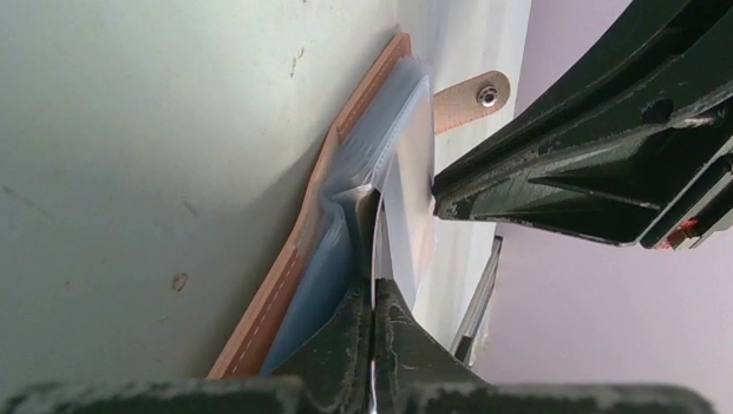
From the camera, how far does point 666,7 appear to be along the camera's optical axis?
159 mm

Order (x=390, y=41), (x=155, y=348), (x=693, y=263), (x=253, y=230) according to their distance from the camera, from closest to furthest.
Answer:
(x=155, y=348)
(x=253, y=230)
(x=390, y=41)
(x=693, y=263)

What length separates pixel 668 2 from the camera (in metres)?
0.16

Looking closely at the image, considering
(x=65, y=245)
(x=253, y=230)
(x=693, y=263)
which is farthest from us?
(x=693, y=263)

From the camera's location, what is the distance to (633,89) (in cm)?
16.0

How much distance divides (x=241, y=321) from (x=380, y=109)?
0.08 metres

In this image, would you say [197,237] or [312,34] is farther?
[312,34]

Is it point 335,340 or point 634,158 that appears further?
point 634,158

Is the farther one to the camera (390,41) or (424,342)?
(390,41)

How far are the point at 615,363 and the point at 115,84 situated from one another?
30.50 inches

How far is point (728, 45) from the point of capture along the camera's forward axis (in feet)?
0.46

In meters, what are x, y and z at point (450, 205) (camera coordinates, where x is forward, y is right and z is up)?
(0.189, 0.031, 0.000)

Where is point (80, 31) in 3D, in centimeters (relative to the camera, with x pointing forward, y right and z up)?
(7.1, -3.9, 2.4)

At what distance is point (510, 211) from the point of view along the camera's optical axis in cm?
19.5

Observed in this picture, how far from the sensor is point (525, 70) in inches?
23.93

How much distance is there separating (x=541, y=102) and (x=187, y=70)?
13.1 centimetres

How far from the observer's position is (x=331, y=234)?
0.426 feet

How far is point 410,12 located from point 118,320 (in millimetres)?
152

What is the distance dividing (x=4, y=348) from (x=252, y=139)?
0.199 feet

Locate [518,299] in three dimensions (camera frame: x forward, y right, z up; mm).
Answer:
(729, 222, -134)

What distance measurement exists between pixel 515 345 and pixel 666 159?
2.082ft

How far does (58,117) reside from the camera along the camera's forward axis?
0.07 metres

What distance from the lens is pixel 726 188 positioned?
170 mm
